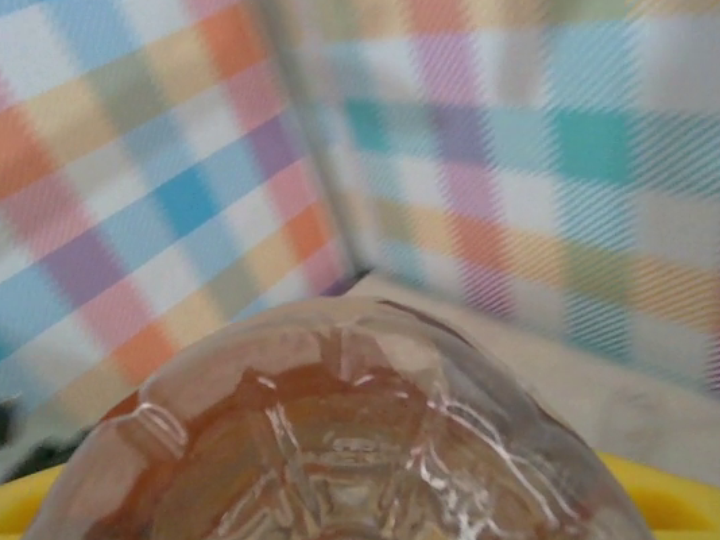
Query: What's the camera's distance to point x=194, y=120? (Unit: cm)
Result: About 76.1 centimetres.
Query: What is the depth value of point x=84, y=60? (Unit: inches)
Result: Depth: 25.1 inches.
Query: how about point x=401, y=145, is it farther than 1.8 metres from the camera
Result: no
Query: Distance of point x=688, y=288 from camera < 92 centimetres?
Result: yes
